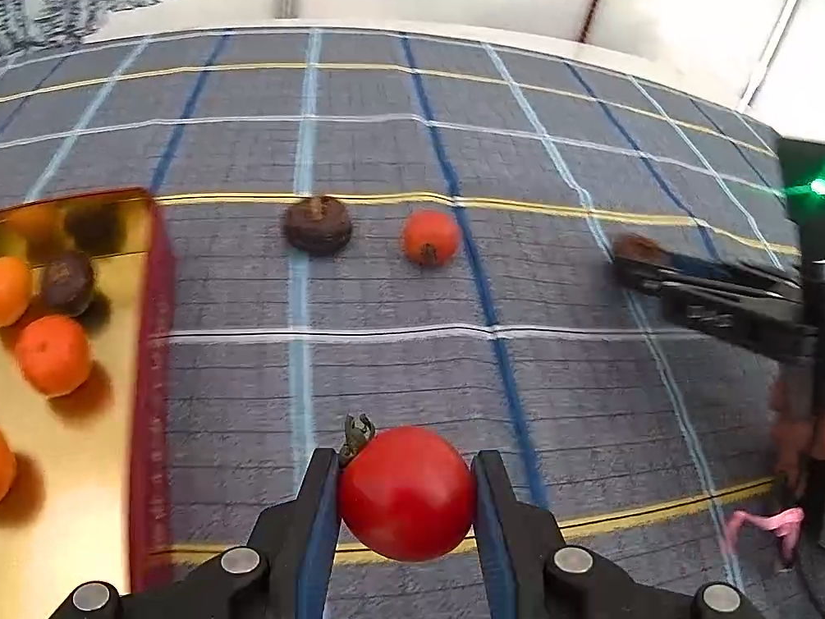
If the image is covered over from the top downward, is the red tomato seen at (409,488) hidden before the dark brown fruit seen at (318,224)?
No.
In standard image coordinates, is the x value of the gold tin tray seen at (57,536) less than half the image width?
Yes.
